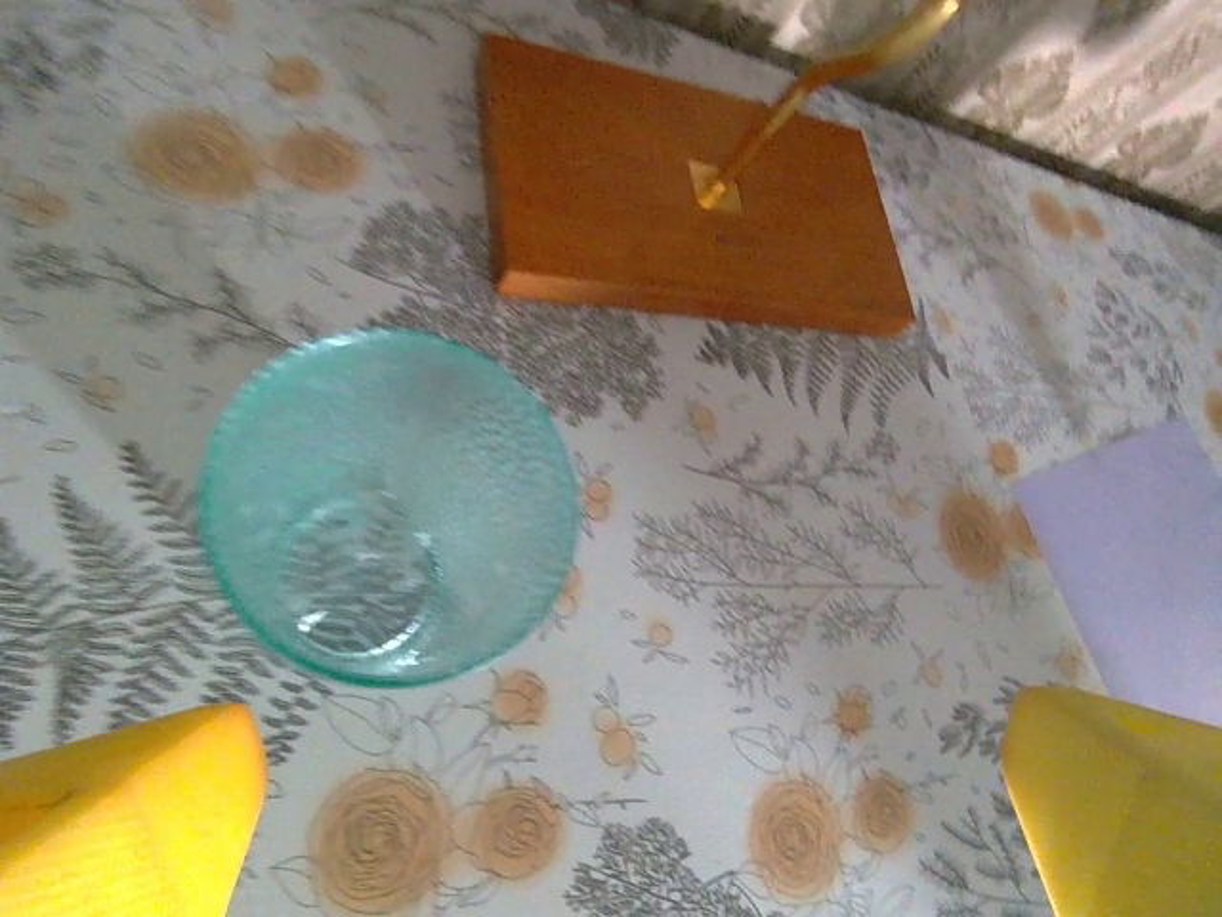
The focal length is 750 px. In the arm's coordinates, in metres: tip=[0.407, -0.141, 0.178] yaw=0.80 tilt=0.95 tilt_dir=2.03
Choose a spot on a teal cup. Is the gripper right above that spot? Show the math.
Teal cup: at (392, 501)
Going straight down, the gripper lands at: (408, 767)
Offset right in the image: about -0.017 m
Offset up in the image: about 0.079 m
Image right, in the arm's axes = (cos(yaw), sin(yaw)) = (cos(0.80), sin(0.80)) = (0.697, 0.717)
Image up, in the arm's axes = (-sin(yaw), cos(yaw)) = (-0.717, 0.697)
Move = offset right * image right + offset up * image up = -0.017 * (0.697, 0.717) + 0.079 * (-0.717, 0.697) = (-0.068, 0.043) m
Goal = tip + move = (0.407, -0.141) + (-0.068, 0.043) = (0.339, -0.098) m
Distance to move = sqrt((-0.068)^2 + 0.043^2) = 0.080 m
Lined up (within 0.02 m)? 0.080 >= 0.02, so no
